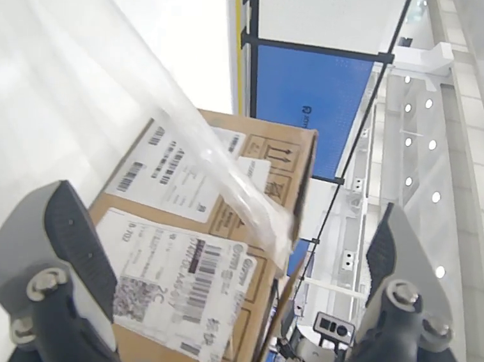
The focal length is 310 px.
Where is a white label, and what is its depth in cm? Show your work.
Pixel: (184, 284)
Edges: (145, 336), (182, 230)
Size in pixels = sqrt((182 - 145)^2 + (336 - 230)^2) = 112 px
Physical size ≈ 7.3 cm
Depth = focal length * physical size / size in pixels = 310 * 7.3 / 112 = 20.2 cm
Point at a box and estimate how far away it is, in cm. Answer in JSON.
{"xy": [275, 153], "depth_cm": 27.3}
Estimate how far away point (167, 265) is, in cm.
21.0
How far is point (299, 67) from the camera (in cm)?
249.6
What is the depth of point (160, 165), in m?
0.269
